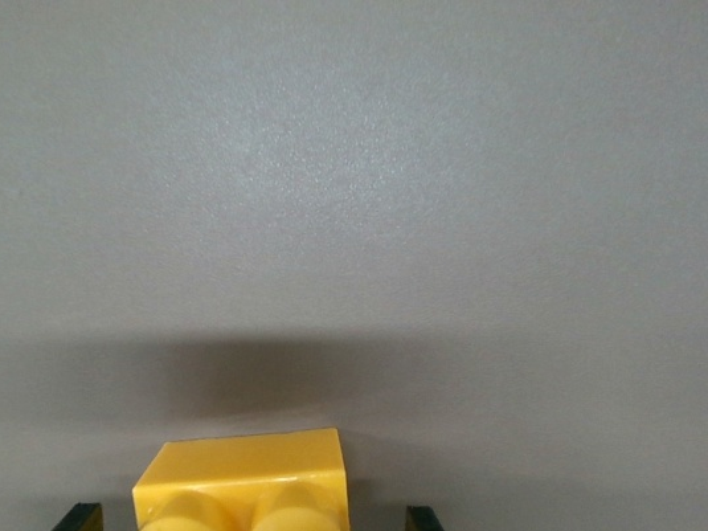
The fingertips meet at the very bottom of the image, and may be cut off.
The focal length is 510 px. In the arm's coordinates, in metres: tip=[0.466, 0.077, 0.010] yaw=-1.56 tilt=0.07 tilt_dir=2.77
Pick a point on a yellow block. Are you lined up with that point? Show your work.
Yellow block: pixel (245, 517)
Spot straight below the gripper: (256, 517)
Offset right in the picture ≈ -0.002 m
Offset up in the picture ≈ 0.011 m
Picture right, in the arm's axes = (cos(yaw), sin(yaw)) = (cos(-1.56), sin(-1.56)) = (0.011, -1.000)
Picture up, in the arm's axes = (-sin(yaw), cos(yaw)) = (1.000, 0.011)
Move = offset right × picture right + offset up × picture up = -0.002 × (0.011, -1.000) + 0.011 × (1.000, 0.011) = (0.011, 0.002) m
Goal = tip + move = (0.466, 0.077) + (0.011, 0.002) = (0.477, 0.079) m
Distance to move = √(0.011² + 0.002²) = 0.011 m
Lined up (within 0.02 m)? 0.011 < 0.02, so yes
